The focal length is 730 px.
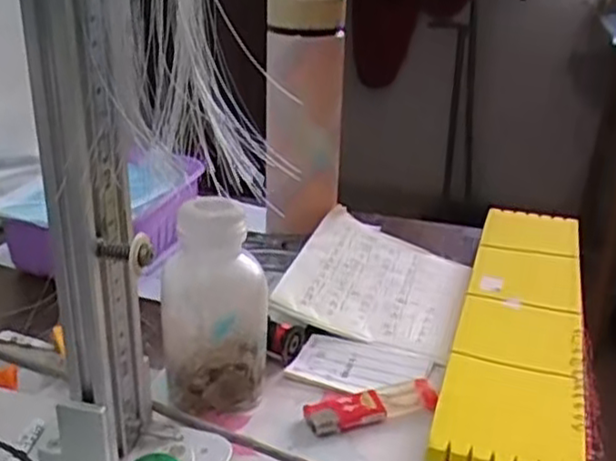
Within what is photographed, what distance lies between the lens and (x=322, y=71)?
1.847 ft

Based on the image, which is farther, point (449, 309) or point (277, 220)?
point (277, 220)

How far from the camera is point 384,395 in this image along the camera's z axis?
1.490 feet

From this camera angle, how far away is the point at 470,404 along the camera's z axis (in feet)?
1.38

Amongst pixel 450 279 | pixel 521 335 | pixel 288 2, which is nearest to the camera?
pixel 521 335

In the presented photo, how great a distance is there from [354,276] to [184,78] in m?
0.22

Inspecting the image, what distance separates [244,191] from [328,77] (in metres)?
0.14

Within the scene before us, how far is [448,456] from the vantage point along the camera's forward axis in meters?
0.39

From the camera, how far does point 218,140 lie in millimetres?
631

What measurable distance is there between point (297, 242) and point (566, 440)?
0.29m

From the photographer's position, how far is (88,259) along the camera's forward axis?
32.3cm

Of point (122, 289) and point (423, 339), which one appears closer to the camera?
point (122, 289)

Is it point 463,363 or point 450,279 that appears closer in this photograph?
point 463,363

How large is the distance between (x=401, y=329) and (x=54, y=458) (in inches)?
9.89

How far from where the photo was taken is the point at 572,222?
63.2 cm

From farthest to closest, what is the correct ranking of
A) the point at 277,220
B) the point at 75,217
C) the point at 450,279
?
the point at 277,220 → the point at 450,279 → the point at 75,217

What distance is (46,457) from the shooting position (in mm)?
366

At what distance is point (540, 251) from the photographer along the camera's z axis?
587mm

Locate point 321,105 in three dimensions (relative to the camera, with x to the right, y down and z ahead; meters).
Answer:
(0.011, -0.104, 0.598)

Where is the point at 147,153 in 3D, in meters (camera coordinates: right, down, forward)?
(-0.145, -0.070, 0.654)

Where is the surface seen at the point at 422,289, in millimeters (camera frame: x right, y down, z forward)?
(90, 47, 574)

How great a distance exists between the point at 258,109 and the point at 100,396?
31.5cm

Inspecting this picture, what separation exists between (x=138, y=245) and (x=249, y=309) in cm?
12.7
